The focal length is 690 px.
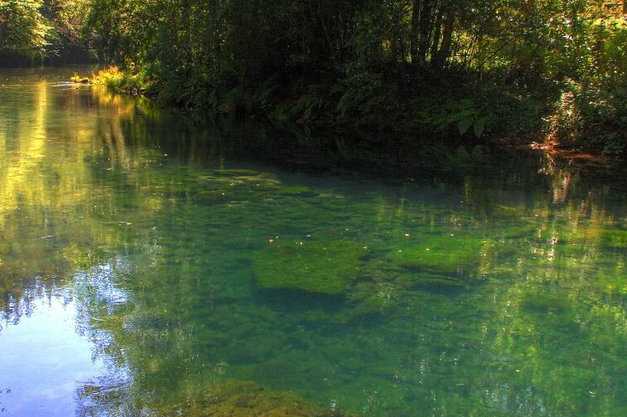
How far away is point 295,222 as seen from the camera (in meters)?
10.1

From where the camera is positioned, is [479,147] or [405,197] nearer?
[405,197]

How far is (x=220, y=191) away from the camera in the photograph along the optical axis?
12131 mm

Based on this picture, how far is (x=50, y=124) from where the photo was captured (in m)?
20.2

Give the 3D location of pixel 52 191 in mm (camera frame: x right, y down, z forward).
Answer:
(-4500, -291, 11602)

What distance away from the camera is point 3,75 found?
40.5 metres

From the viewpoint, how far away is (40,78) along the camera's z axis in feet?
127

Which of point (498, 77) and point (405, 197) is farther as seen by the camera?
point (498, 77)

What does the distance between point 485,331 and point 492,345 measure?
0.29m

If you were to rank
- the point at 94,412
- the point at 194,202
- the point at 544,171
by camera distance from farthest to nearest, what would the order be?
the point at 544,171 > the point at 194,202 > the point at 94,412

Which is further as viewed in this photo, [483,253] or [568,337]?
[483,253]

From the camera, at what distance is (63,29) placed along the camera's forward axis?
163ft

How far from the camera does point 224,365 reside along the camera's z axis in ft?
19.2

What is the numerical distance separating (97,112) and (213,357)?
1966 centimetres

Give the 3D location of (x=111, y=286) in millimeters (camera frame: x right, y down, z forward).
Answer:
(-2231, 860, 7526)

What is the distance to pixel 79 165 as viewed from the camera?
46.2 ft

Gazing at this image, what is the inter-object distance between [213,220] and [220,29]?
12.6 meters

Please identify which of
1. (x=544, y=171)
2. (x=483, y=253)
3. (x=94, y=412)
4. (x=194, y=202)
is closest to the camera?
(x=94, y=412)

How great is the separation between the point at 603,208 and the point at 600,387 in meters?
6.51

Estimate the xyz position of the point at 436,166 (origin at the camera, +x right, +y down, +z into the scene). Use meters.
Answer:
(2.62, -0.92, 15.02)

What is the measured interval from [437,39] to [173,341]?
14635mm

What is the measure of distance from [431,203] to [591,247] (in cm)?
278

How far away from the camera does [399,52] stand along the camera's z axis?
19221mm
